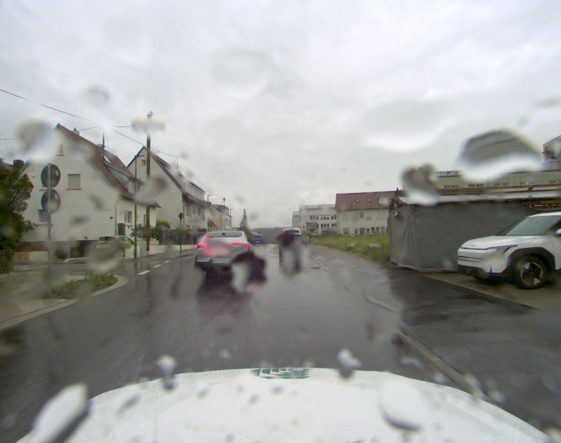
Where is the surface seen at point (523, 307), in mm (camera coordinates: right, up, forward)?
(3979, -1394, 5974)

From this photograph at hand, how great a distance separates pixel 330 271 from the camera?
13.3m

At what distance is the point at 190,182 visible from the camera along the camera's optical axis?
50.5 meters

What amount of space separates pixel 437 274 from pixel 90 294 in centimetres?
949

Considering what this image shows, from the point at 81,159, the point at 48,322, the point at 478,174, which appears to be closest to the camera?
the point at 48,322

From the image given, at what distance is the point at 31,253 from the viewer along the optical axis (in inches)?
983

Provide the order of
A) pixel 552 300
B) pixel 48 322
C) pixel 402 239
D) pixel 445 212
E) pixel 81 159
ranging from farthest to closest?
pixel 81 159 → pixel 402 239 → pixel 445 212 → pixel 48 322 → pixel 552 300

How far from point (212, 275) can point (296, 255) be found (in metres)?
11.5

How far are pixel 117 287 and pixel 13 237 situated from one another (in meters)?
5.30

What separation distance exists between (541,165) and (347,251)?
229 feet

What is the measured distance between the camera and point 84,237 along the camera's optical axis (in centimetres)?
2771

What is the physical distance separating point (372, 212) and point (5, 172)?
70.5 m

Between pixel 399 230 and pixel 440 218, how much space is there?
164 cm

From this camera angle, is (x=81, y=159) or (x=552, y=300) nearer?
(x=552, y=300)

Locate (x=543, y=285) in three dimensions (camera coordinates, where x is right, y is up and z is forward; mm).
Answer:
(5427, -1306, 7535)

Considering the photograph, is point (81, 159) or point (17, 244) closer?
point (17, 244)

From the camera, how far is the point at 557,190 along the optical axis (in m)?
11.7

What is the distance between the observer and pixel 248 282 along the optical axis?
11.3m

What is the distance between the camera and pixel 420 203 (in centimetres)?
1085

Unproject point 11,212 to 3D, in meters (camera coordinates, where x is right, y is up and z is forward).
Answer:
(-9.65, 0.29, 12.84)

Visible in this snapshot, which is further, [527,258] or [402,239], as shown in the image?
[402,239]

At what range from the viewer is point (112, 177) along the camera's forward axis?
99.0 ft

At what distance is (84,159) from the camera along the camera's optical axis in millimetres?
28210
